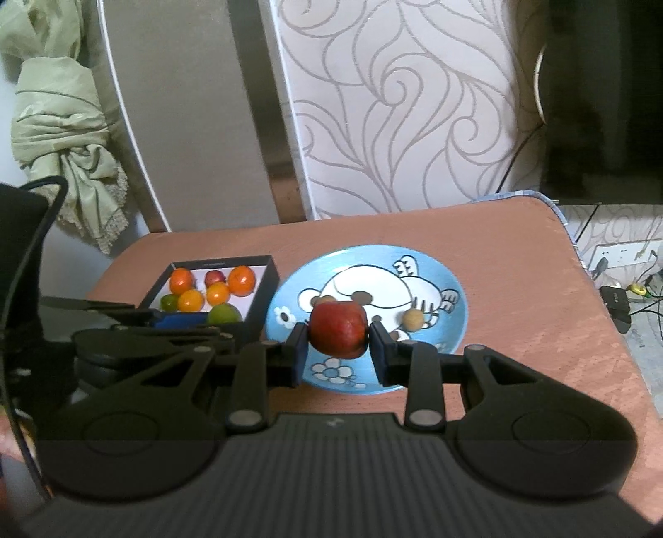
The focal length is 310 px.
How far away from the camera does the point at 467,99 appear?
47.7cm

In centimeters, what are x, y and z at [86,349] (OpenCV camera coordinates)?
(-9.5, 3.6, 8.4)

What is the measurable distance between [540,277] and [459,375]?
0.337 metres

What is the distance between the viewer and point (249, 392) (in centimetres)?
6.6

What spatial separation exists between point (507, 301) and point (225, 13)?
59.4 cm

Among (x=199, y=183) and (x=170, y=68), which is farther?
(x=199, y=183)

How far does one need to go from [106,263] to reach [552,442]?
92.7 centimetres

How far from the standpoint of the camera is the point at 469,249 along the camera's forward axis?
0.405m

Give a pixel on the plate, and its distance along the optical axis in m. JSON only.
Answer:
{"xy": [452, 290], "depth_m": 0.310}

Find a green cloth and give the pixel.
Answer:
[62,137]

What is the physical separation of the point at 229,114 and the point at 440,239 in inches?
16.15

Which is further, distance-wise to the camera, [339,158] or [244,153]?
[339,158]

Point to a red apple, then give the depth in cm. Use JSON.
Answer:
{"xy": [339, 329], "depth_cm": 13.5}

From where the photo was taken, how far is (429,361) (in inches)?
3.27

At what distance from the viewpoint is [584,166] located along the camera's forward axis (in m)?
0.429

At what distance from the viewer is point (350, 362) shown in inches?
11.30

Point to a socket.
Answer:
(623, 254)

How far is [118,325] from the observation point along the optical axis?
0.129 m

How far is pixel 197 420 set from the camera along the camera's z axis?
5.1cm

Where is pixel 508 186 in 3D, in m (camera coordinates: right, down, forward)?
(0.359, -0.143, 0.561)

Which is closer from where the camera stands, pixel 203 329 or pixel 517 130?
pixel 203 329
